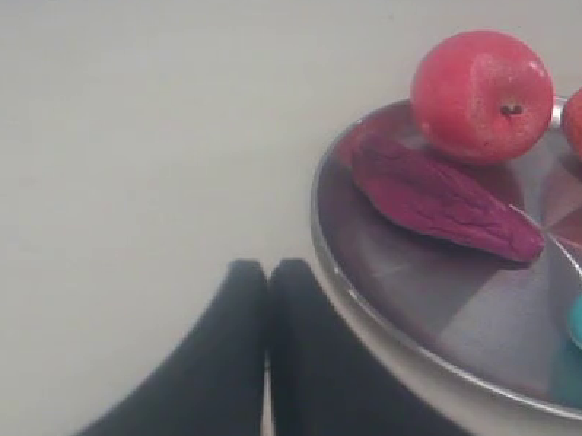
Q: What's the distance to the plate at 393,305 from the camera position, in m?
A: 0.341 metres.
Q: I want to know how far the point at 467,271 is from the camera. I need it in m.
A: 0.362 metres.
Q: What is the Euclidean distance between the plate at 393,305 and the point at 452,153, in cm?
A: 11.4 centimetres.
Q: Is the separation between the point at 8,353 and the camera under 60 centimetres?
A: Yes.
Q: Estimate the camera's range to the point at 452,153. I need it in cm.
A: 41.2 centimetres.
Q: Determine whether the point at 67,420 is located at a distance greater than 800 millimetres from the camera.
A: No.
